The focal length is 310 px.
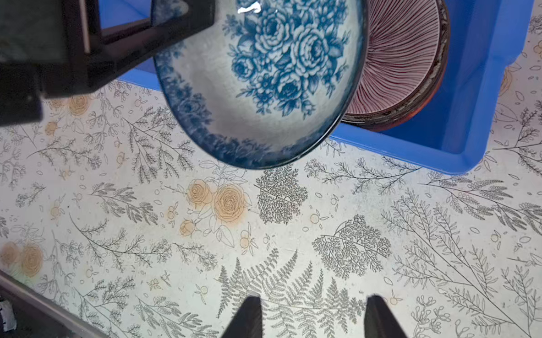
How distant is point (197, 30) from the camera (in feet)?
0.564

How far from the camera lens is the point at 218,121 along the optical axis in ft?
0.601

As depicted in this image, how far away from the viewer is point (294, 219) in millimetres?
326

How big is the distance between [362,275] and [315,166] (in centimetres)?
10.9

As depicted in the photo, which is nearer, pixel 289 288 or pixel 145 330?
pixel 289 288

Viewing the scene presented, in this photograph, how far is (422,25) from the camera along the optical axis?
0.644 feet

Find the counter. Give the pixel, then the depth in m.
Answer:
(353,228), 0.302 m

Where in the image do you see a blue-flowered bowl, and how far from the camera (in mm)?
(268,24), 177 mm

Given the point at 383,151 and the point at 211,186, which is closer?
the point at 383,151

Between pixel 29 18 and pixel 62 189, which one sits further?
pixel 62 189

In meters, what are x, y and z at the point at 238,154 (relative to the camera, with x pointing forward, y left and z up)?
(0.170, 0.016, 0.008)

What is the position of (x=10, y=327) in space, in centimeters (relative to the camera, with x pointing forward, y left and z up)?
(43.9, 30.9, -17.6)

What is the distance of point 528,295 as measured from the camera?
0.243 m

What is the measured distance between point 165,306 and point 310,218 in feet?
0.629

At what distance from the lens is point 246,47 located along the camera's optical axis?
18.6 cm

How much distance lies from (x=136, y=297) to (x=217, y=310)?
10.6 cm

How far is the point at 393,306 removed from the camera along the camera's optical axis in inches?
11.20

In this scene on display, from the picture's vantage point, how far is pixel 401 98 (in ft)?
0.660

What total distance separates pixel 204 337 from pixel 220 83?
276 millimetres
